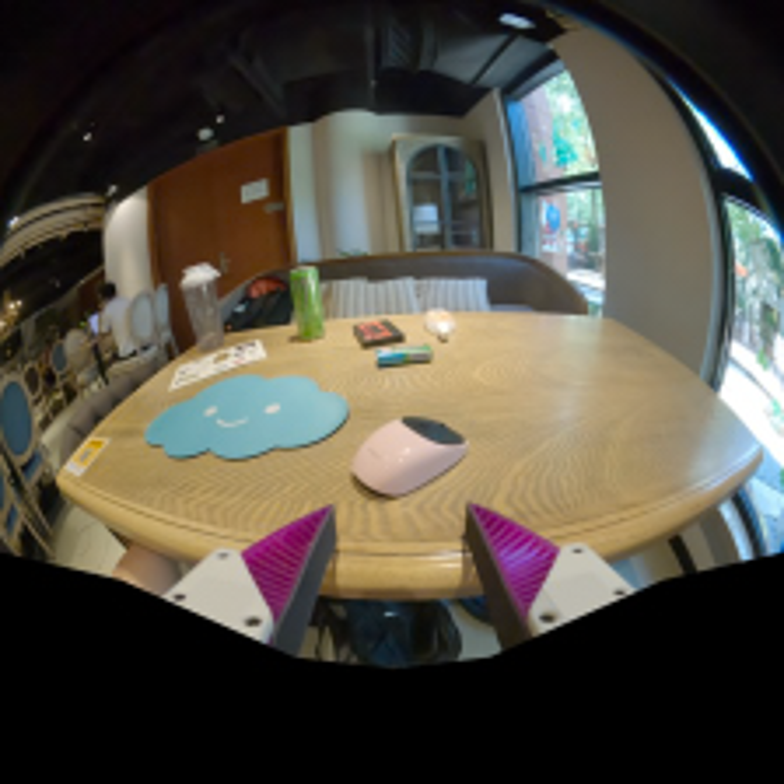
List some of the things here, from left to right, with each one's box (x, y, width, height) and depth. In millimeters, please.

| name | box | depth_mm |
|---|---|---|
| blue cloud-shaped mat | [147, 374, 203, 84] | 371 |
| small white object | [164, 550, 109, 94] | 69 |
| white paper card | [168, 340, 98, 52] | 603 |
| clear plastic cup | [182, 262, 42, 92] | 579 |
| small white object | [182, 262, 38, 25] | 579 |
| black backpack | [224, 276, 70, 56] | 1478 |
| small white object | [242, 178, 28, 25] | 2548 |
| green can | [290, 266, 36, 74] | 570 |
| striped cushion | [326, 276, 94, 42] | 1423 |
| pink computer mouse | [354, 416, 115, 81] | 244 |
| striped cushion | [416, 280, 74, 32] | 1365 |
| small white object | [424, 308, 31, 35] | 586 |
| small white object | [528, 542, 106, 95] | 67 |

